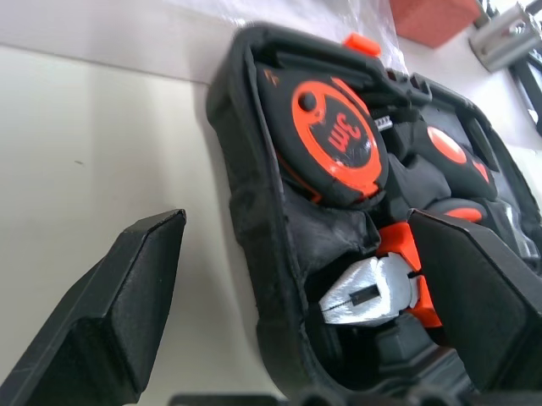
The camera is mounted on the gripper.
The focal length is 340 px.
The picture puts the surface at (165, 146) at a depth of 120 millimetres.
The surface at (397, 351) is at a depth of 108 millimetres.
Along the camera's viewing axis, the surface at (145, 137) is 117 millimetres out.
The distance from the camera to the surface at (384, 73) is 163 millimetres.
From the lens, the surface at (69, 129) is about 103 millimetres away.
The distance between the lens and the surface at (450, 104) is 240 millimetres.
